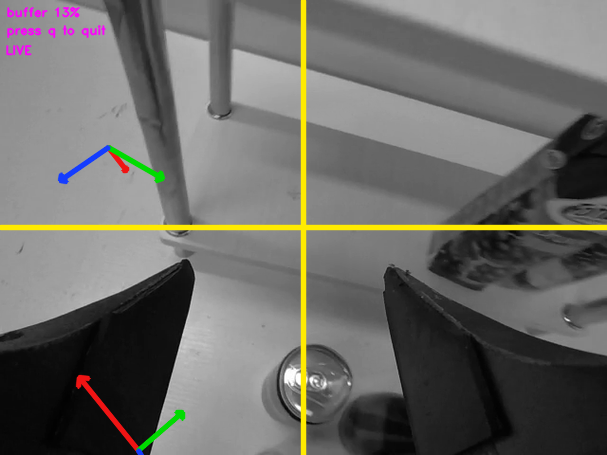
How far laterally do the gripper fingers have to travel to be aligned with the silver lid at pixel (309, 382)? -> From here, 11 millimeters to the right.
